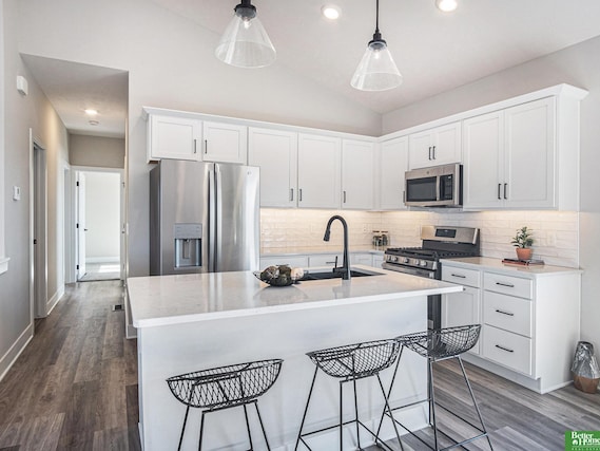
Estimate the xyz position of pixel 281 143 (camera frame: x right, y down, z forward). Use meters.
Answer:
(-0.21, -0.92, 4.44)

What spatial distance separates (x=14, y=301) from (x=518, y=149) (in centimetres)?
458

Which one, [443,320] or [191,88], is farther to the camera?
[191,88]

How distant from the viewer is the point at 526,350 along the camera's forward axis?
9.57 feet

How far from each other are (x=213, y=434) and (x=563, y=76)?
12.1 feet

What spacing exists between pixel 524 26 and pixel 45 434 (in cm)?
438

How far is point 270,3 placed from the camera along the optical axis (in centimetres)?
366

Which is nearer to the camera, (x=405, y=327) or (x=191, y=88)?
(x=405, y=327)

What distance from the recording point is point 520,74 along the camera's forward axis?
11.8ft

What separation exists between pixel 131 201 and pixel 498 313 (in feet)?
11.8

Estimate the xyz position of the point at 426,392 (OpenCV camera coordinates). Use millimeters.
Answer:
(798, 1049, 2479)

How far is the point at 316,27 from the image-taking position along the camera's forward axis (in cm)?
386

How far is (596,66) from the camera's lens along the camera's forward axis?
9.91ft

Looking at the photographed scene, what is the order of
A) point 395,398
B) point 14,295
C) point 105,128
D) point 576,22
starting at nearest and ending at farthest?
point 395,398 < point 576,22 < point 14,295 < point 105,128

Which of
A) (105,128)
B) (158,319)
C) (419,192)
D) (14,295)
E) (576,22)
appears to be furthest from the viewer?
(105,128)

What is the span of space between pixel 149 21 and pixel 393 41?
2543 millimetres

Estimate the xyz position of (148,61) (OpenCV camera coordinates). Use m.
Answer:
(-1.60, -1.72, 4.17)

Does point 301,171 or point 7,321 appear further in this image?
point 301,171

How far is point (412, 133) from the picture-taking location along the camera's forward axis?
4.41 meters

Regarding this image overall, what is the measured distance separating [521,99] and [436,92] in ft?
4.48

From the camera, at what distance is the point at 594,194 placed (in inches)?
120

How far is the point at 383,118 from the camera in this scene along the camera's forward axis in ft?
17.9

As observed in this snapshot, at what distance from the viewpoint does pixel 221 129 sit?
162 inches
